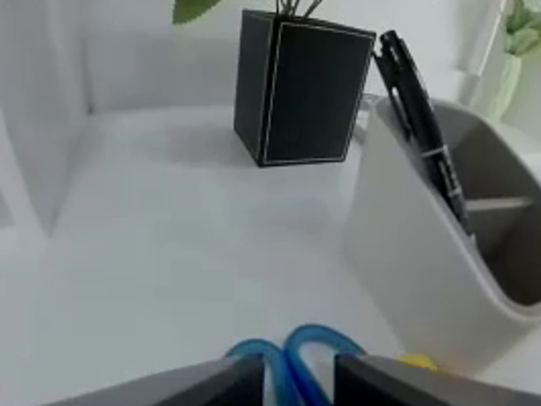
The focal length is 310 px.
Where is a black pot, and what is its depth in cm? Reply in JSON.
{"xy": [302, 70], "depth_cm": 21.4}
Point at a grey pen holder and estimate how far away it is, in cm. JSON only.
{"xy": [458, 301], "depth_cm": 10.0}
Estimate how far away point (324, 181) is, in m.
0.250
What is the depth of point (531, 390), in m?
0.122
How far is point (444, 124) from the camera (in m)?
0.175
